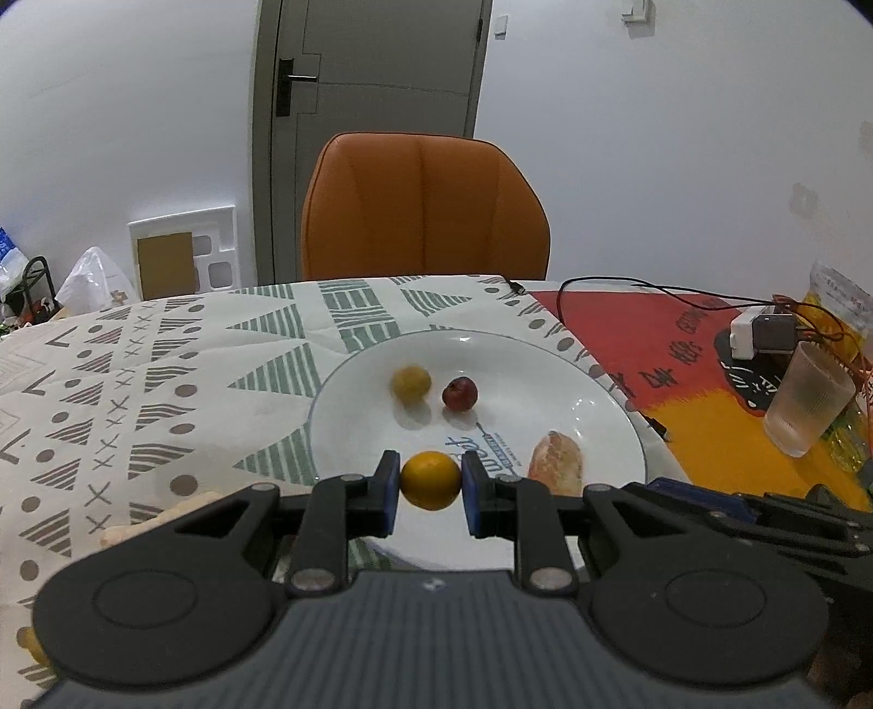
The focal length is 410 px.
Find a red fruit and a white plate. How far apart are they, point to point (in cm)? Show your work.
Red fruit: pixel (459, 397), depth ≈ 27.8 cm
White plate: pixel (532, 392), depth ≈ 30.2 cm
Gap in the image plane ≈ 5.7 cm
Depth gap = 30.2 − 27.8 = 2.4 cm
Straight-line distance = √(gap in the image plane² + depth gap²) = √(5.7² + 2.4²) = 6.2 cm
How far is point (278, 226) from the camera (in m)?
1.478
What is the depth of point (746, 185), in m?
0.564
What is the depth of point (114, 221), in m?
1.173
